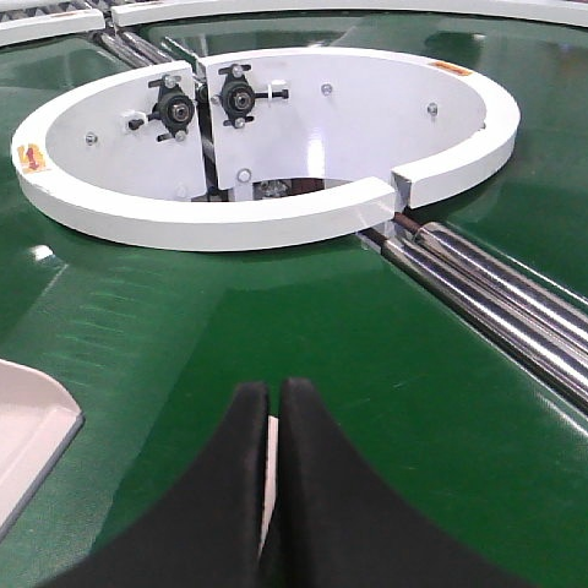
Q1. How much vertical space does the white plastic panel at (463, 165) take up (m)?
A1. ~0.043 m

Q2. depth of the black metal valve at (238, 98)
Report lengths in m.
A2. ~1.028 m

